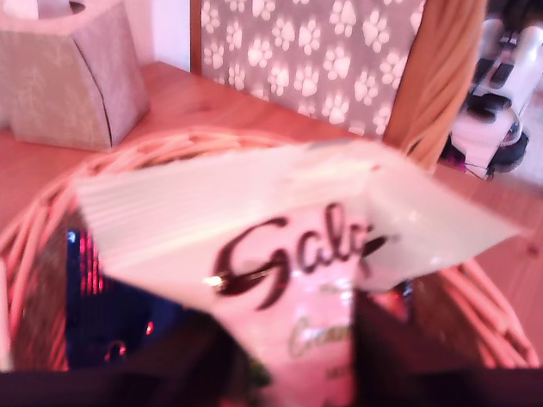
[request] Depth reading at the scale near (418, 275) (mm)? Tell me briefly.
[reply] There isn't a scale in this view.
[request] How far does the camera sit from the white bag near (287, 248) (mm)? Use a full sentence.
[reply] In this image, the depth of the white bag near (287, 248) is roughly 88 mm.
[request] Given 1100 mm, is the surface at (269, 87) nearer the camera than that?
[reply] Yes.
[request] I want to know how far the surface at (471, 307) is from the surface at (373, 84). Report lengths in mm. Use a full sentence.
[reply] The segment joining the surface at (471, 307) and the surface at (373, 84) has a length of 324 mm.
